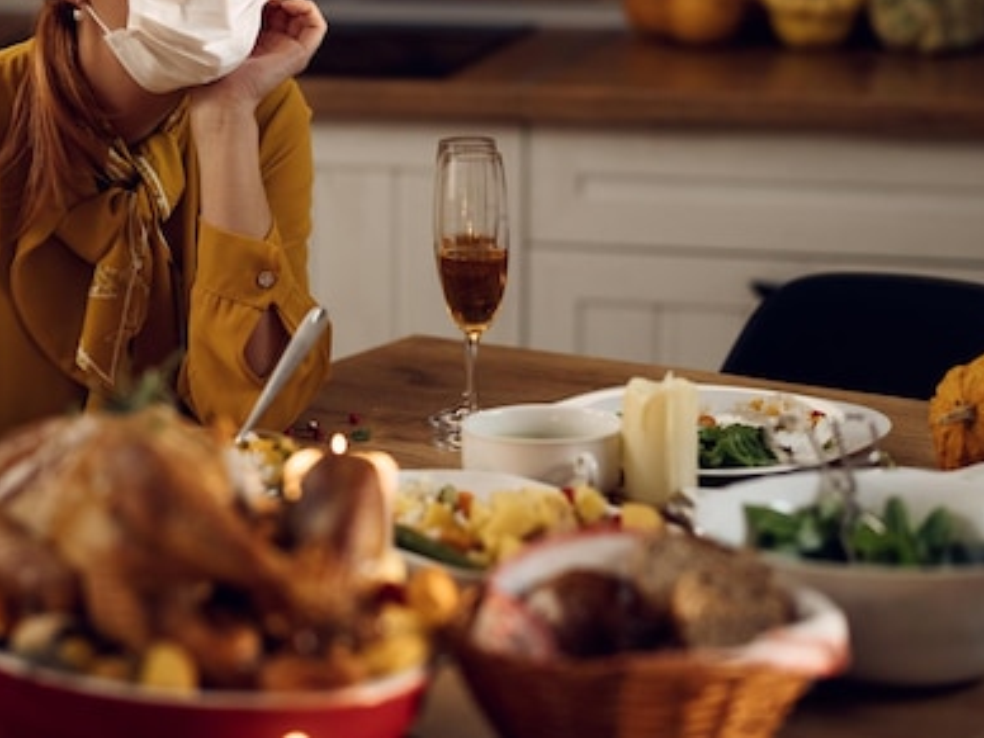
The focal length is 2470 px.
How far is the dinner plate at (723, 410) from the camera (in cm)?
201.0
